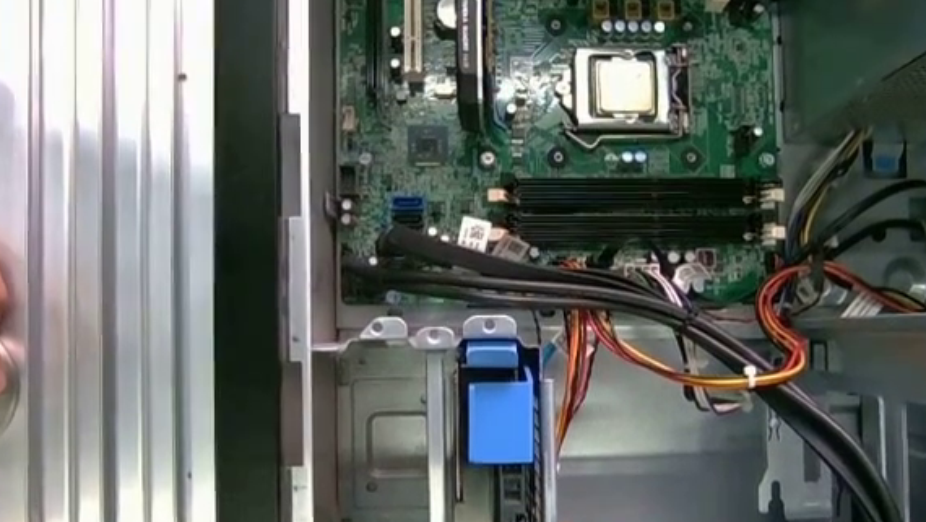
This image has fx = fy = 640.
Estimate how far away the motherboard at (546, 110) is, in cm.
35.7
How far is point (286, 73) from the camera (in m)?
0.20
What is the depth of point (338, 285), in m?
0.35
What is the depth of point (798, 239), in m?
0.35
